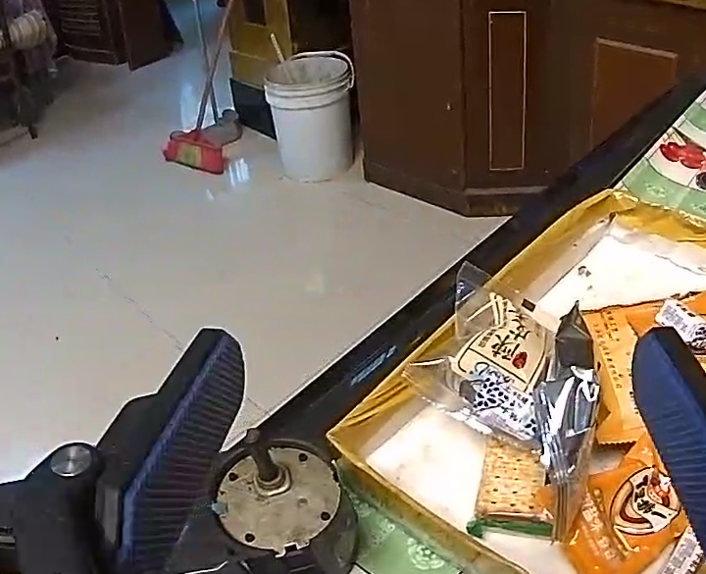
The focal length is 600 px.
distance from camera to point x=616, y=119 (centimetres)?
Answer:
143 cm
does point x=329, y=182 sit further than 460 cm away from the lens
Yes or no?
Answer:
no
Looking at this photo, what's the depth of point x=295, y=433 (centimetres)?
Answer:
35 cm
Determine whether point x=159, y=191 or point x=122, y=126 is closer to the camera.
Answer:
point x=159, y=191
Determine the distance from point x=159, y=191 to point x=616, y=119. Give it in centimetres.
Answer:
159 cm
